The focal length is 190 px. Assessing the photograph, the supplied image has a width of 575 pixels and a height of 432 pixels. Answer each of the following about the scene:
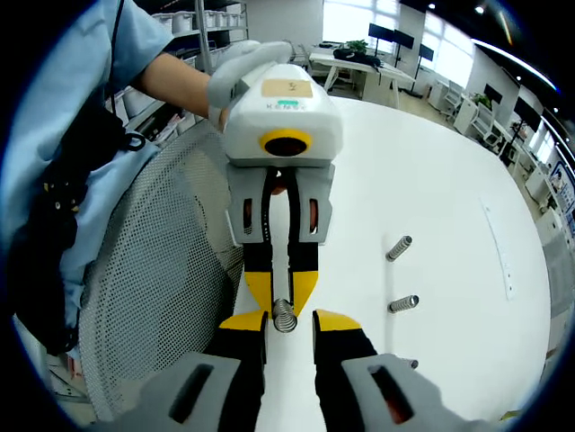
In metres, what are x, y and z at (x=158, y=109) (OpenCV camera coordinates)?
(-1.067, -0.911, 1.043)

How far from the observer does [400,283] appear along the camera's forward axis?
0.240m

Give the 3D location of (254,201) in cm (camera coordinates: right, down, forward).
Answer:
(-2.8, -1.6, 14.1)

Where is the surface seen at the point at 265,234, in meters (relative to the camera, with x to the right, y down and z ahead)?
(-0.020, 0.009, 0.147)

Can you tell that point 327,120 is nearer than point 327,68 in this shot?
Yes

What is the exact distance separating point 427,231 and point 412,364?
24.0 cm

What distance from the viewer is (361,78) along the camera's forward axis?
2.034 meters

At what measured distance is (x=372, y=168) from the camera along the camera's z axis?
0.372 meters

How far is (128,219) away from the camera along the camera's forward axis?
0.153 m

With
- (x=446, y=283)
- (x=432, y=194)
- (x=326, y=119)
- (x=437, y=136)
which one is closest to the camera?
(x=326, y=119)

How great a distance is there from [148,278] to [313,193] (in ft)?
0.674

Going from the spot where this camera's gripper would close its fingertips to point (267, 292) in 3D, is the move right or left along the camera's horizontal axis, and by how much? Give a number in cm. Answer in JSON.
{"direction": "left", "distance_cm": 2.3}

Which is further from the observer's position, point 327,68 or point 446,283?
point 327,68

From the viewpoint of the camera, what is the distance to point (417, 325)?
202mm

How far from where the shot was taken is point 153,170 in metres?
0.180

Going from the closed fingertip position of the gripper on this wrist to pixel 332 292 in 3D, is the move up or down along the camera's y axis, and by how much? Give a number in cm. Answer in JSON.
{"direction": "down", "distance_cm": 3.2}

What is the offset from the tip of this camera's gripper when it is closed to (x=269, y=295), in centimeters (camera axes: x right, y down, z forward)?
(-2.1, -0.3, 1.8)

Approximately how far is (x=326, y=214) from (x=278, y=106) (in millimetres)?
92

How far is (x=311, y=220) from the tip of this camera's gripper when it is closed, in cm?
6.8

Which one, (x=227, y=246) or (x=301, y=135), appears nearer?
(x=301, y=135)

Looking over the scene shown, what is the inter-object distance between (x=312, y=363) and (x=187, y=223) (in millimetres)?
247

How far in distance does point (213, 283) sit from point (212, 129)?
9.08 inches

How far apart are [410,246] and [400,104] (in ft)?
11.241

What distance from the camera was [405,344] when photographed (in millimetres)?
189

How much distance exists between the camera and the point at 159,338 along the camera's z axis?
15.3 cm

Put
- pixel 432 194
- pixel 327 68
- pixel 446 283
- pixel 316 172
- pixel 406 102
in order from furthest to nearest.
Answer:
pixel 406 102
pixel 327 68
pixel 432 194
pixel 446 283
pixel 316 172

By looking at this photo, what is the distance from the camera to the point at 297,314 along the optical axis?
150 millimetres
